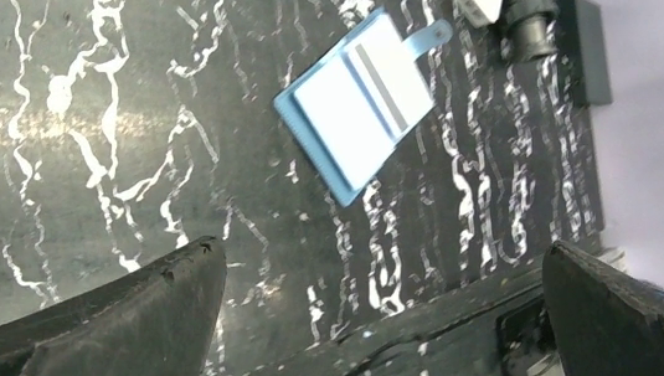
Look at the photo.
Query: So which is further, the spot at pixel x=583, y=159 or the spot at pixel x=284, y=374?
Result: the spot at pixel x=583, y=159
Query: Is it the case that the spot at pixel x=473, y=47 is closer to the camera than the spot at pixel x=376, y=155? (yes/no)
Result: no
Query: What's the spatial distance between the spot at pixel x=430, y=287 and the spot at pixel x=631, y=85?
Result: 530 millimeters
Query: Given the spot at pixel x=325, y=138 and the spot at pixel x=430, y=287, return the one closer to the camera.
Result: the spot at pixel x=325, y=138
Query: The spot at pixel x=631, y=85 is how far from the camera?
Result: 784 millimeters
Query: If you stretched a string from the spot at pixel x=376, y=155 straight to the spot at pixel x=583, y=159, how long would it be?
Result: 471 millimeters
